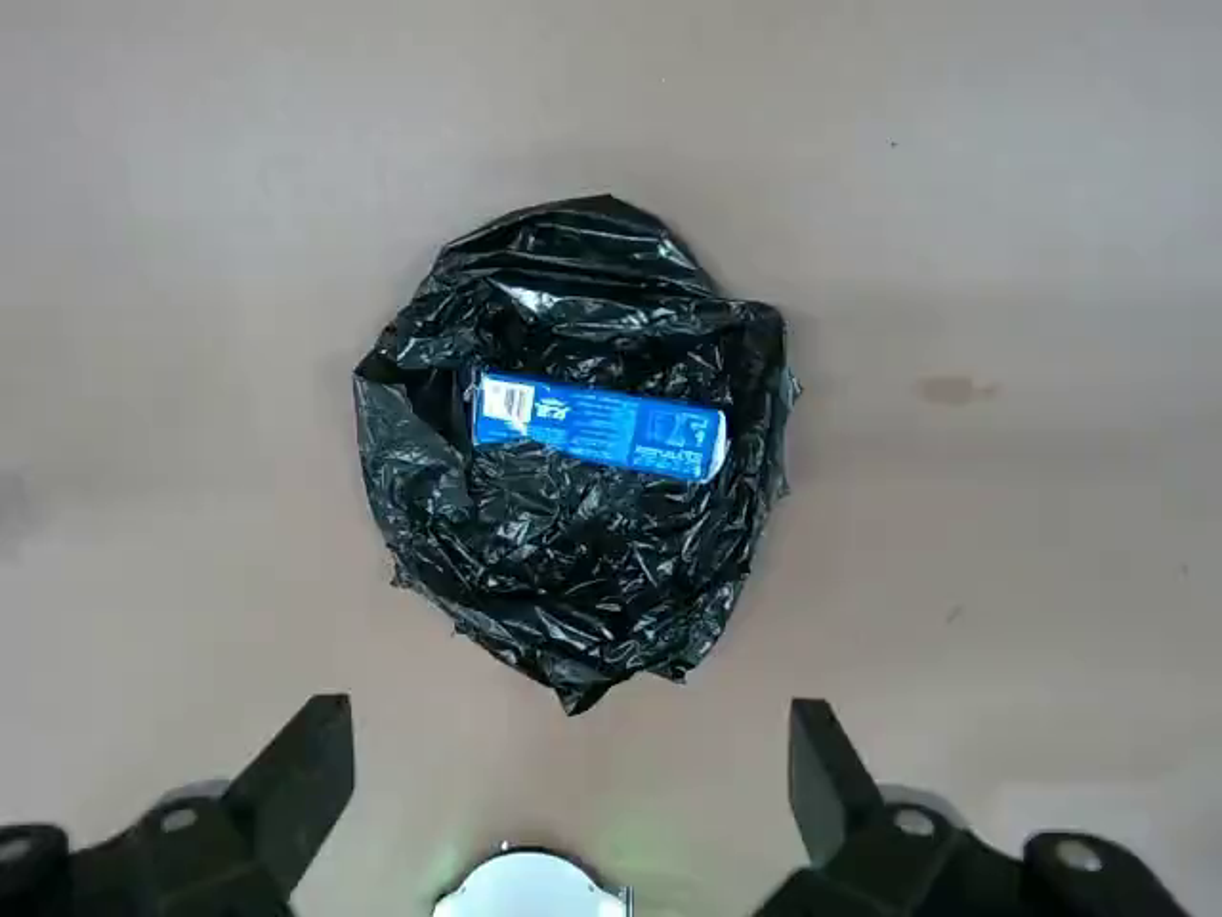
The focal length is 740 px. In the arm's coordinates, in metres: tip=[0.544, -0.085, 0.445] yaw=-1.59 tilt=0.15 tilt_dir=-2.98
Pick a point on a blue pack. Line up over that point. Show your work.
Blue pack: pixel (598, 423)
Spot straight below the gripper: (596, 393)
Offset right in the picture ~ 0.000 m
Offset up in the picture ~ -0.021 m
Picture right, in the arm's axes = (cos(yaw), sin(yaw)) = (cos(-1.59), sin(-1.59)) = (-0.019, -1.000)
Picture up, in the arm's axes = (-sin(yaw), cos(yaw)) = (1.000, -0.019)
Move = offset right * picture right + offset up * picture up = 0.000 * (-0.019, -1.000) + (-0.021) * (1.000, -0.019) = (-0.021, 0.000) m
Target = tip + move = (0.544, -0.085) + (-0.021, 0.000) = (0.523, -0.085) m
Length of the move = sqrt((-0.021)**2 + 0.000**2) = 0.021 m
Lined up before the move (within 0.02 m)? 0.021 >= 0.02, so no
